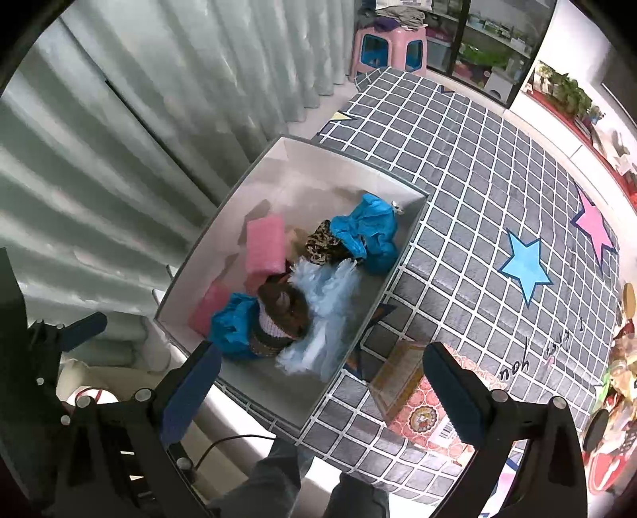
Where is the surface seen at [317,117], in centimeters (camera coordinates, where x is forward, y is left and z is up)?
(107.6, 2.4, 78.9)

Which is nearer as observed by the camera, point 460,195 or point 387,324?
point 387,324

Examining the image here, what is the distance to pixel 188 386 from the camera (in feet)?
0.233

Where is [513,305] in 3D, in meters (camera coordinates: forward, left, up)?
(0.294, -0.299, -0.051)

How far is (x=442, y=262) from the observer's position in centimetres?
31.8

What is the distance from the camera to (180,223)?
77.8 centimetres

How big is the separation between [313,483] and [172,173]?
1189 millimetres

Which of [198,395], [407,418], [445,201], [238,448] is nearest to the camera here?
[198,395]

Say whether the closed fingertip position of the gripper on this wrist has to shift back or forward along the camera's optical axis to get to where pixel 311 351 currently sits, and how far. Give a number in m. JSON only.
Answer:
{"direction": "forward", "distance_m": 0.091}

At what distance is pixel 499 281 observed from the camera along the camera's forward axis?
305 millimetres

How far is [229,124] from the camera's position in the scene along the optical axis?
697 mm

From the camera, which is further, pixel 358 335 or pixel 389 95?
pixel 389 95

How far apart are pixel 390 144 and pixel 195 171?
2.093 feet

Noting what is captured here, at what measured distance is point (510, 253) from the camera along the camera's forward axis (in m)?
0.313

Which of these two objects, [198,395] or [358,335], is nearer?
[198,395]

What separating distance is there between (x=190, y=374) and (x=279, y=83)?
3.457 ft

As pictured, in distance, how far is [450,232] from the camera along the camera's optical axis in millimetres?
328

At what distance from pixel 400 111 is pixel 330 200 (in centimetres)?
25.9

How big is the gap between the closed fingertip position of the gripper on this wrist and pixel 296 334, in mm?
96

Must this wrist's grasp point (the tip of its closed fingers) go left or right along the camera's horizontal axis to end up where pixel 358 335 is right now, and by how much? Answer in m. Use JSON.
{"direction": "right", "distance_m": 0.034}

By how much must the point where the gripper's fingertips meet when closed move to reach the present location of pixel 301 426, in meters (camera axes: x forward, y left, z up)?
(0.067, 0.020, -0.107)

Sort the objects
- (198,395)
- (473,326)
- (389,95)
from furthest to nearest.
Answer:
(389,95) > (473,326) > (198,395)

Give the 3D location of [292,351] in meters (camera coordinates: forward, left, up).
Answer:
(0.226, 0.028, -0.075)

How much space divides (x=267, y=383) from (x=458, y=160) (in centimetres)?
46.8

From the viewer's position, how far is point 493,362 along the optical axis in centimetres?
27.7

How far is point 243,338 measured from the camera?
0.823 ft

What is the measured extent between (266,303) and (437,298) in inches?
8.87
